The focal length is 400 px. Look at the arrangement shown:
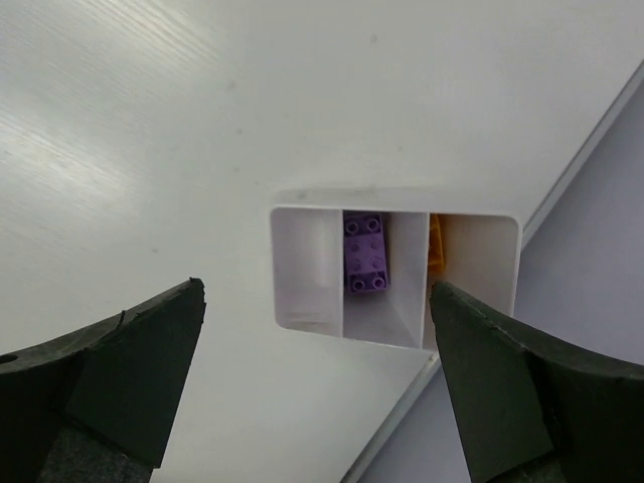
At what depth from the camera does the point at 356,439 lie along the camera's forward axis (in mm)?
412

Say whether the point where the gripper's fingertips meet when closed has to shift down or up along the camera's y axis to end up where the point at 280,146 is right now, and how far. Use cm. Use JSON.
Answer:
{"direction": "up", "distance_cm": 9.5}

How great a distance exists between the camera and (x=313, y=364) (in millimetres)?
384

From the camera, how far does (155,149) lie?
31.6 centimetres

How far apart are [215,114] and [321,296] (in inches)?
6.86

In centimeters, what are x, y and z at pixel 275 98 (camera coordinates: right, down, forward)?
(-4.4, -11.3, 31.7)

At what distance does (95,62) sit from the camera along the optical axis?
295 mm

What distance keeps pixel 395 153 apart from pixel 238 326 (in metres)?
0.210

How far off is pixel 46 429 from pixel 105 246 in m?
0.299

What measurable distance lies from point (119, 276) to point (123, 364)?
28.0 cm

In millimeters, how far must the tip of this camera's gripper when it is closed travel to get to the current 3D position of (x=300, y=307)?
179

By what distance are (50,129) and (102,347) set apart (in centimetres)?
29.5

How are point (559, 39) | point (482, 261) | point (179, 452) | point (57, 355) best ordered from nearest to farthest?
point (57, 355)
point (482, 261)
point (559, 39)
point (179, 452)

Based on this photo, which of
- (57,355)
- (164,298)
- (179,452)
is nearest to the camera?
(57,355)

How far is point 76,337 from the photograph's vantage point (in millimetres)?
91

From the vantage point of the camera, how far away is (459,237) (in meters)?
0.302

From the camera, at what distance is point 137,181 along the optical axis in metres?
0.321

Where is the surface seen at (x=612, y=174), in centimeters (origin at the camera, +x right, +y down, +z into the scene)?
(25.4, -5.8, 35.2)

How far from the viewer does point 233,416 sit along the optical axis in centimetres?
38.8

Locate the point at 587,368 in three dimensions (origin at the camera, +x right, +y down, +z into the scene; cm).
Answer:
(4.4, 2.2, 6.7)

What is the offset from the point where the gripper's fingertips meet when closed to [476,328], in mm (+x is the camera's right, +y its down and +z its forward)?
(43, 5, -47)

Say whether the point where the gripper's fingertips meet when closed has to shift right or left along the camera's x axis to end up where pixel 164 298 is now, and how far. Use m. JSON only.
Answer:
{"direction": "left", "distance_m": 0.046}

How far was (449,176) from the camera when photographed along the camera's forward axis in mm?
351

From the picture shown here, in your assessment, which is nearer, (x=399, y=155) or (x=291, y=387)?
(x=399, y=155)

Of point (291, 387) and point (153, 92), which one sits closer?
point (153, 92)

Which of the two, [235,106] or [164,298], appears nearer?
[164,298]

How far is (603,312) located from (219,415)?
1.144 feet
